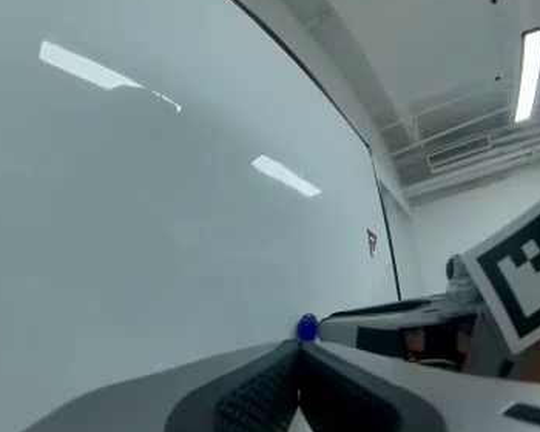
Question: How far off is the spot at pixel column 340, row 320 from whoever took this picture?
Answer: About 0.166 meters.

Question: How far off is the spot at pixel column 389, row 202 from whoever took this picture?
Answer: About 2.412 meters.

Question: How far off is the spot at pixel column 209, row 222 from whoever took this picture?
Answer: About 0.173 meters.

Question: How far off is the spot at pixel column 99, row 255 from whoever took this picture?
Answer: About 0.112 meters.

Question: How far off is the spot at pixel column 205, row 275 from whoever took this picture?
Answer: About 0.158 meters.

